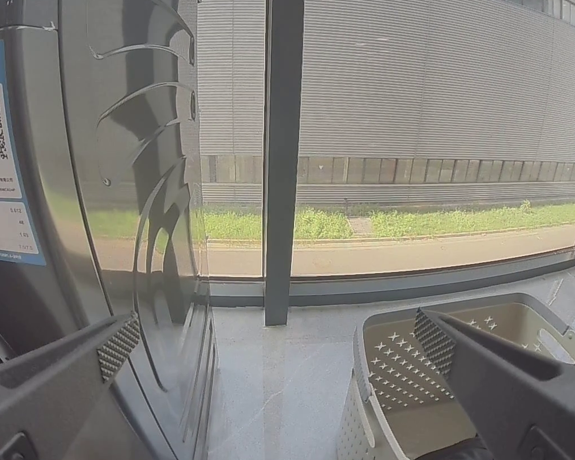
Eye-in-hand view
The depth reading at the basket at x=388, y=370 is 20.3 inches.
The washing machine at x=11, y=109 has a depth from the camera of 3.3 inches.
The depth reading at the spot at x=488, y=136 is 30.6 inches.
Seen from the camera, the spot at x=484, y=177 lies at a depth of 33.4 inches.
